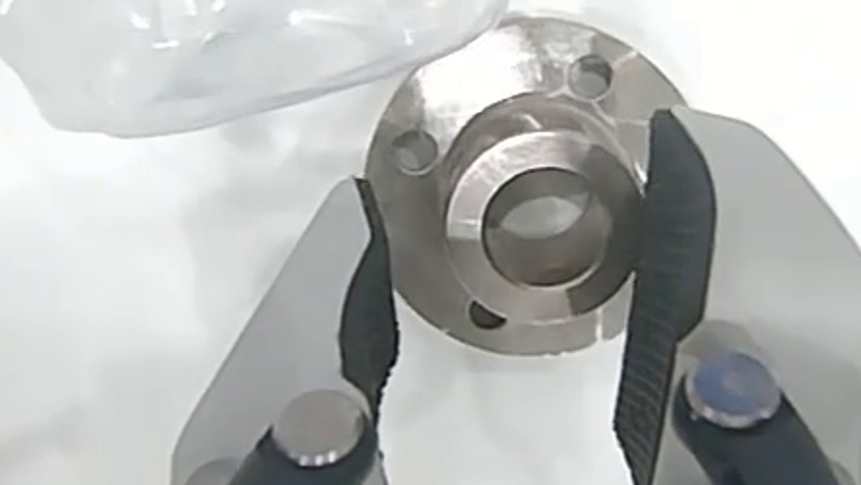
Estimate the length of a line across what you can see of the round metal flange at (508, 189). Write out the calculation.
Real size ≈ 4.4 cm
Edge pixels: (471, 344), (551, 18)
Size in the image = √((551 - 471)² + (344 - 18)²) = 336 px
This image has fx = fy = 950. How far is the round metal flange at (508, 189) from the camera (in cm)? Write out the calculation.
Depth = focal length · real size / size in the image = 950 · 4.4 / 336 = 12.4 cm
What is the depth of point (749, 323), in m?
0.09
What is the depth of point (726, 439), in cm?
7.9
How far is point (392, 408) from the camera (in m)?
0.17
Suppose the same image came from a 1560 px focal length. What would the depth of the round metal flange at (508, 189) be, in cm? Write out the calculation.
Depth = focal length · real size / size in the image = 1560 · 4.4 / 336 = 20.4 cm
